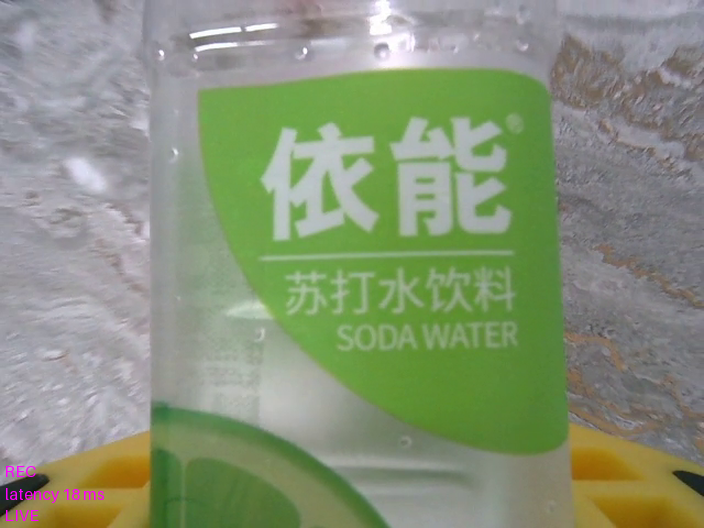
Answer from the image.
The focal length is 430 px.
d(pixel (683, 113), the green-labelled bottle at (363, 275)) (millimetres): 162
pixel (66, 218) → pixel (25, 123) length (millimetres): 70
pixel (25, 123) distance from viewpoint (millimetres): 237
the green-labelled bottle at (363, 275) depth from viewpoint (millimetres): 53
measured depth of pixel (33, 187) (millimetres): 225
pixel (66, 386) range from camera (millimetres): 194
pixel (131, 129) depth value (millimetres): 216
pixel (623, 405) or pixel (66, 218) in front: pixel (623, 405)
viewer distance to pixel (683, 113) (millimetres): 151
